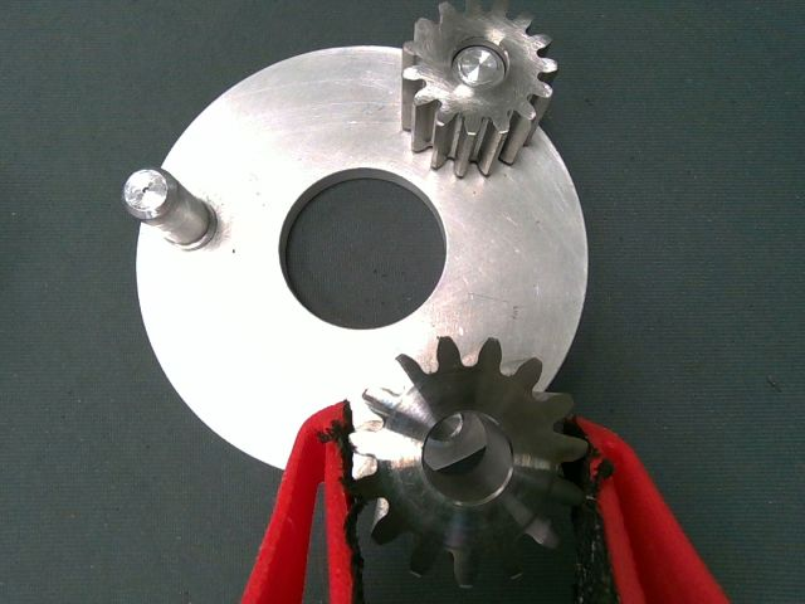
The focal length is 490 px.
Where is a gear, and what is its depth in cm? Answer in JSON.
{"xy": [459, 459], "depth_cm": 9.3}
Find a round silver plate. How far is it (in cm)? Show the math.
Pixel: (308, 125)
Endpoints: (141, 307), (569, 176)
Size in the image = sqrt((569 - 141)**2 + (307 - 176)**2) = 448 px
Physical size ~ 13.0 cm
Distance = focal length * physical size / size in the image = 490 * 13.0 / 448 = 14.2 cm
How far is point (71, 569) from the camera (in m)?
0.134
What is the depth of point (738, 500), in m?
0.140
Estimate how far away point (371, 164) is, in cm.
14.5
